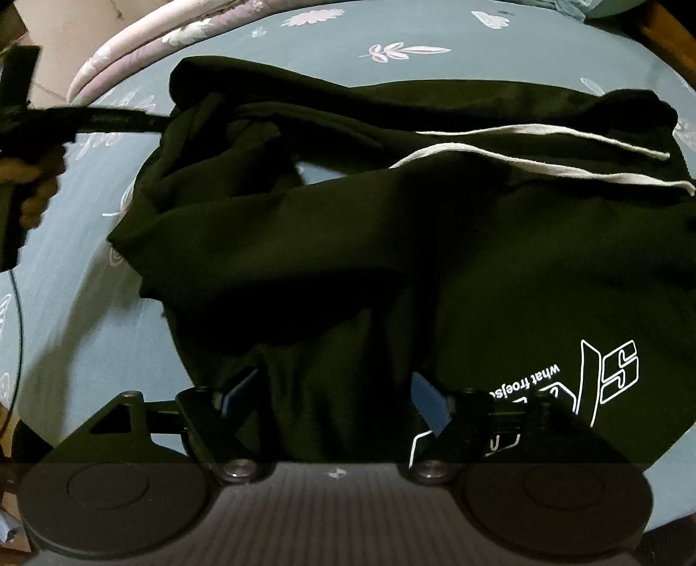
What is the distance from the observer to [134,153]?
36.9cm

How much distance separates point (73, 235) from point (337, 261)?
41.0 centimetres

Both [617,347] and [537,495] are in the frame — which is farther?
[617,347]

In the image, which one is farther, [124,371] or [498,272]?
[124,371]

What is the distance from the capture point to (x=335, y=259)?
0.144m

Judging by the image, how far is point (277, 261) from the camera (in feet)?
0.459

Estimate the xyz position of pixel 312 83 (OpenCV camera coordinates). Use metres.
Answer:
(-0.022, -0.166, 0.209)

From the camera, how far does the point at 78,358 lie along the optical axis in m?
0.231

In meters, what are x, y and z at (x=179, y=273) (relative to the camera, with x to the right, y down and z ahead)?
(-0.079, -0.012, 0.144)

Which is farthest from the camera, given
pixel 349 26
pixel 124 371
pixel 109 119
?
pixel 349 26

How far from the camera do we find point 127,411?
7.5cm

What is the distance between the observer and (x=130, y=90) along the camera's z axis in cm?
61.6

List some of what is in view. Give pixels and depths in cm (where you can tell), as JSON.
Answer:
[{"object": "thin cable", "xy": [21, 326]}, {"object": "black garment", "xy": [391, 239], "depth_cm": 15.7}, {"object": "white printed logo", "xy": [608, 375], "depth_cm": 12.7}, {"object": "blue bedsheet", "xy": [87, 305], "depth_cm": 25.3}]

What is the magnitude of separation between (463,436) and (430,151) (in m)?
0.163

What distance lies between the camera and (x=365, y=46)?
0.371 m

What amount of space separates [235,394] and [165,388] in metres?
0.141

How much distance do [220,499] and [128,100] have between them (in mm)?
886

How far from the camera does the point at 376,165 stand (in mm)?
211
